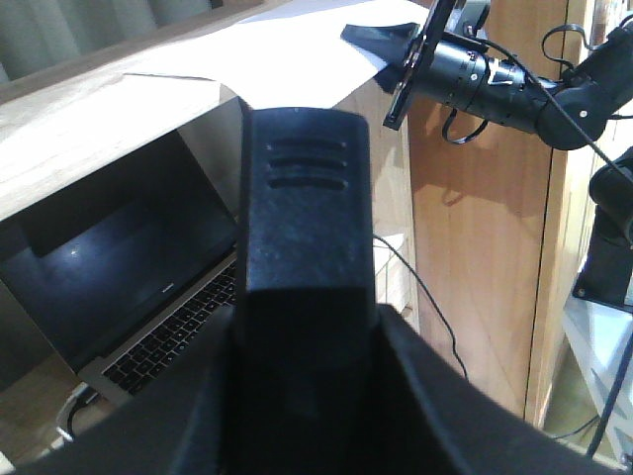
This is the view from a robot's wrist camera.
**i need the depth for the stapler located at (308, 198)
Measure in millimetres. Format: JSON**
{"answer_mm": 99}

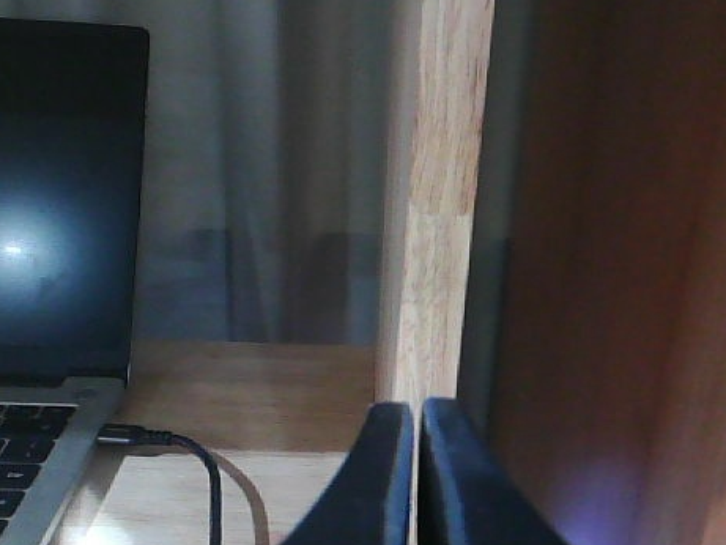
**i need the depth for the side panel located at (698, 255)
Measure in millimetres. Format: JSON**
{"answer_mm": 374}

